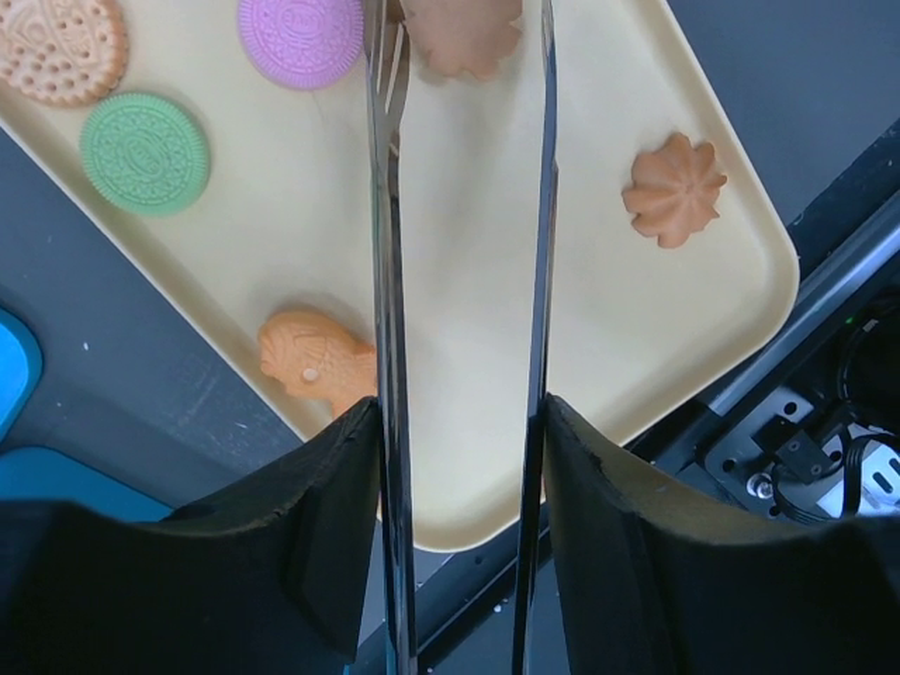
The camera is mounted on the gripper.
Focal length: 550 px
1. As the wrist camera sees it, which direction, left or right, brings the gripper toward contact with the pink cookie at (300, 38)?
left
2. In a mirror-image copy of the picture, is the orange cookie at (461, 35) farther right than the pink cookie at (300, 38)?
no
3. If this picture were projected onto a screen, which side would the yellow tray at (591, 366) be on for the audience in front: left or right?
right
